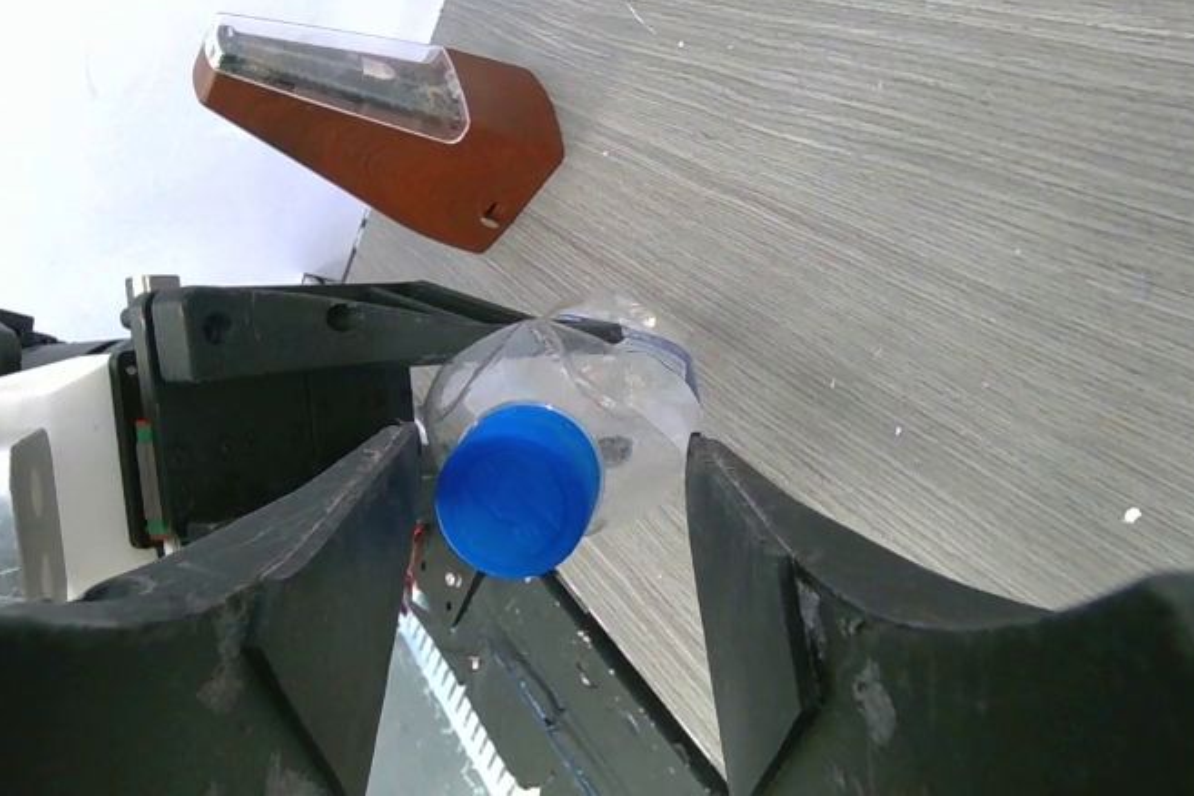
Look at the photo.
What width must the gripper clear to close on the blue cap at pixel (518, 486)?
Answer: I'd estimate 29 mm.
